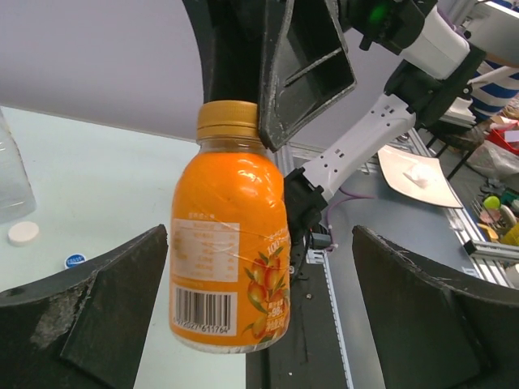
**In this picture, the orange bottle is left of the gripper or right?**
Left, judging by the image.

